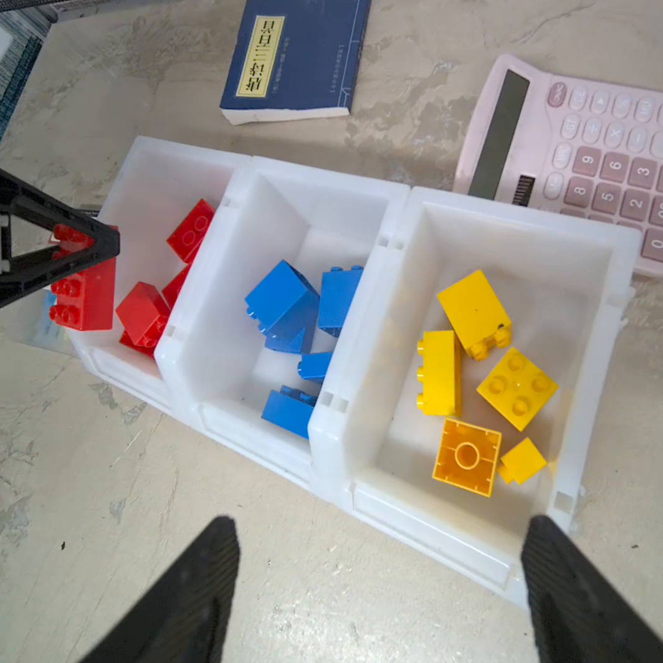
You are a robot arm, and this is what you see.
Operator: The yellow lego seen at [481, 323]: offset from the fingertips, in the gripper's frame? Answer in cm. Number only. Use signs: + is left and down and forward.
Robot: -6.3, 3.6, 16.2
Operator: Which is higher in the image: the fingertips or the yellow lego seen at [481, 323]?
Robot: the yellow lego seen at [481, 323]
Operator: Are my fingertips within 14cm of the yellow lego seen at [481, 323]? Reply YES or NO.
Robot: NO
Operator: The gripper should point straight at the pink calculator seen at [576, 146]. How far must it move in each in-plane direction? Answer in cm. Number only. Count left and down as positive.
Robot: -13.4, -5.0
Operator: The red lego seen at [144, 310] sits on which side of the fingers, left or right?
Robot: left
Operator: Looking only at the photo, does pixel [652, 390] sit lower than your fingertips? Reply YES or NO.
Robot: NO
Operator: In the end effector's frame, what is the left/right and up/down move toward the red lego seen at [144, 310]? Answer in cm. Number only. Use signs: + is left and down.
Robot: 18.3, 6.5
